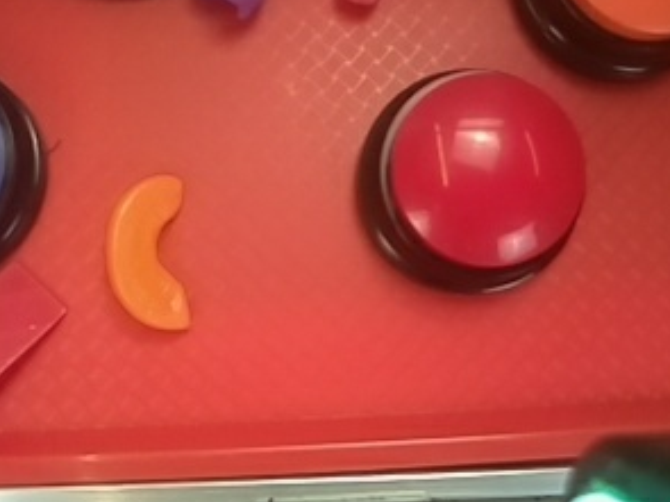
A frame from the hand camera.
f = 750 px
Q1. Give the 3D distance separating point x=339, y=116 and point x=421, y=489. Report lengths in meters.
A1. 0.151 m.

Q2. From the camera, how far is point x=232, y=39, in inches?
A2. 12.1 in.

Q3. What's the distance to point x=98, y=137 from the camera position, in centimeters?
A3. 29.9 cm.

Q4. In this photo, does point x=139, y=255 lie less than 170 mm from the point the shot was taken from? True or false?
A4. False.

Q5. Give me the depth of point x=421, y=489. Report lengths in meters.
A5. 0.287 m.

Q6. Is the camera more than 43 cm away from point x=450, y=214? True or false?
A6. False.

